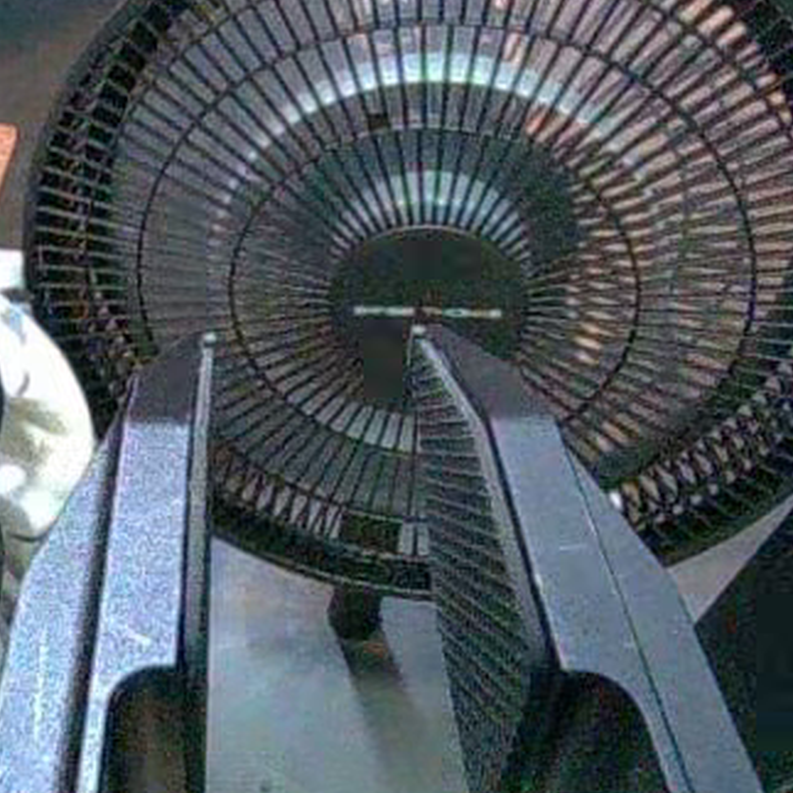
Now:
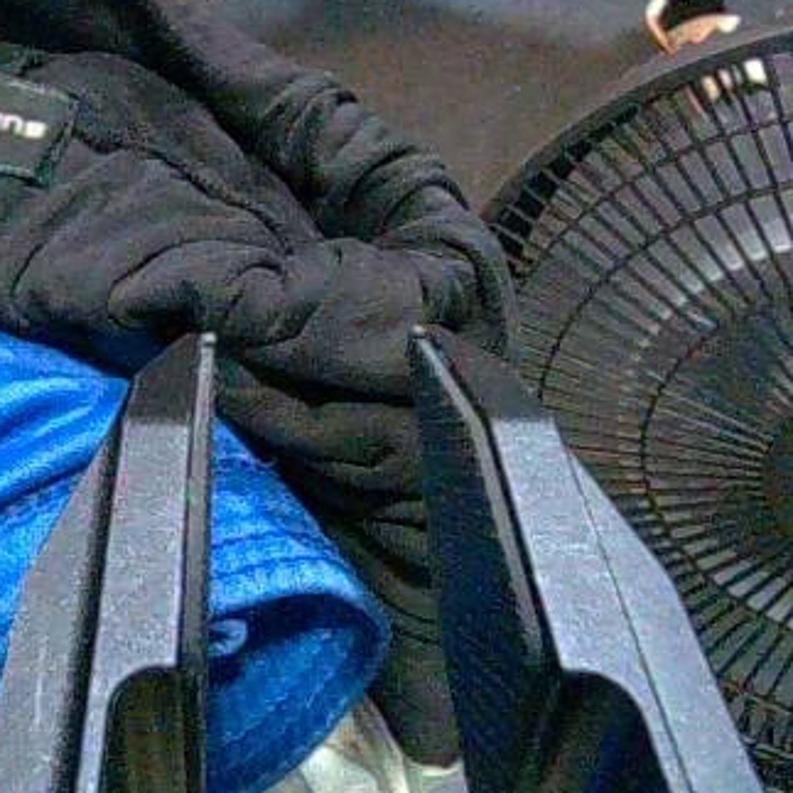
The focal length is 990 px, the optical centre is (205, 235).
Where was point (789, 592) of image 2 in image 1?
[394, 421]
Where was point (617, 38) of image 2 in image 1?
out of view
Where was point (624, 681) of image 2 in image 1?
on the gripper
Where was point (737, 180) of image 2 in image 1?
[228, 77]
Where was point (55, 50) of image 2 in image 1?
out of view
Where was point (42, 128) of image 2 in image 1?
out of view
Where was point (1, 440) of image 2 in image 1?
out of view
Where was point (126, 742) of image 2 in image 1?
on the gripper
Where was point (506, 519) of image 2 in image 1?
on the gripper
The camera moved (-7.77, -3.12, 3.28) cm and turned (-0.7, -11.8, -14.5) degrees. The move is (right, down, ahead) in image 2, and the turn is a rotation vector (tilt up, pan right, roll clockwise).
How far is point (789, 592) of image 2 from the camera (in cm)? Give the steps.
Match in image 1: (394, 421)
Lens distortion: small
With the camera's turn undone = (394, 421) rotated by (0.7, 11.8, 14.5) degrees = (558, 489)
Shift in x = 558 - 789 = -231 px
Pixels from centre = 558 - 205 = 353 px
Depth = (focal length × move right - pixels from centre × move ahead) / shift = (990 × (-7.77) - 353 × 3.28) / (-231) = (-7692.3 - 1157.84) / (-231) = -8850.14 / (-231) = 38.3 cm
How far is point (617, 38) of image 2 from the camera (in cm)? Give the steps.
Match in image 1: out of view, so can't triangulate
Estimated depth ≈ 116.1 cm
